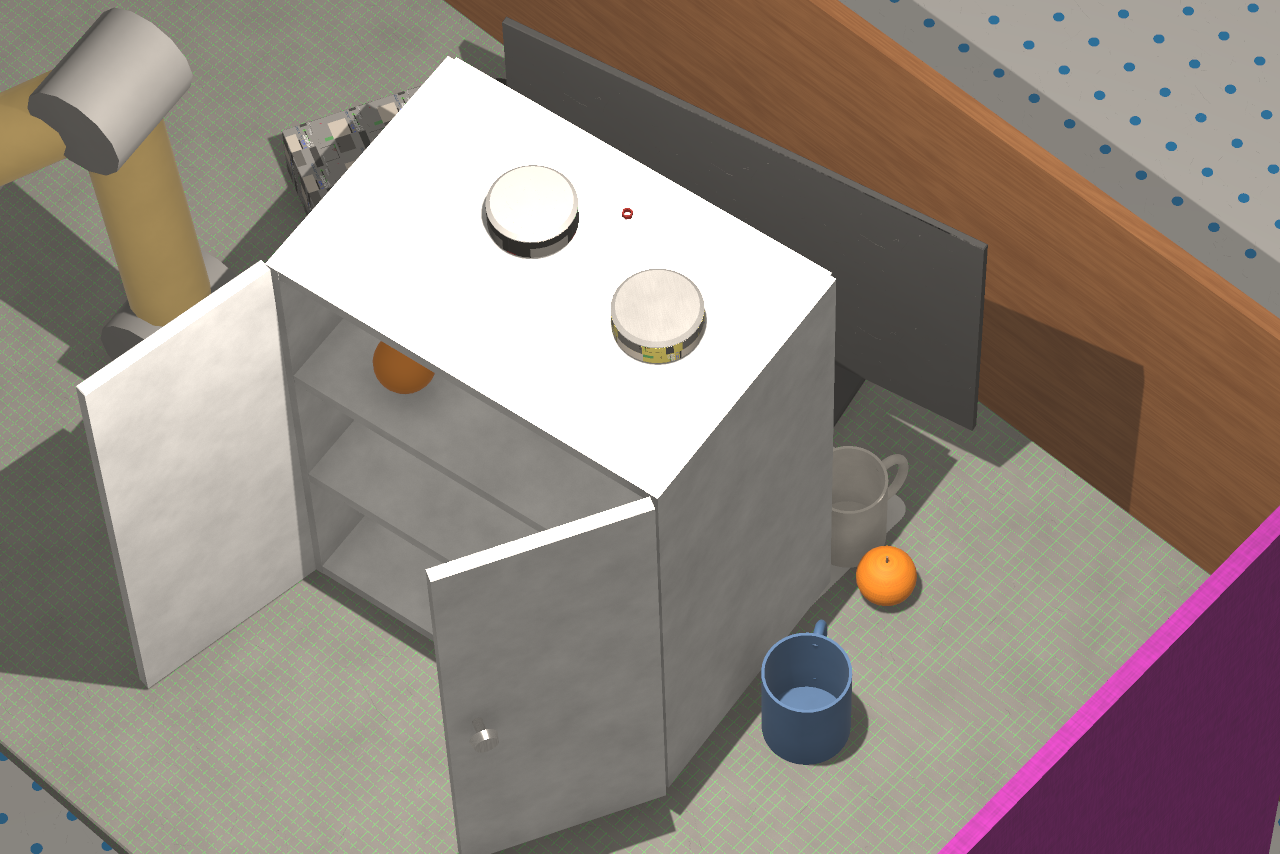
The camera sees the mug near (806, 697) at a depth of 513 cm.
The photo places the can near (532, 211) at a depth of 472 cm.
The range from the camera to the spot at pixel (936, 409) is 515 cm.
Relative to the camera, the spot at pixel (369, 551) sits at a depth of 521 cm.
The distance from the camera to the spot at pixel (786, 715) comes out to 501 cm.
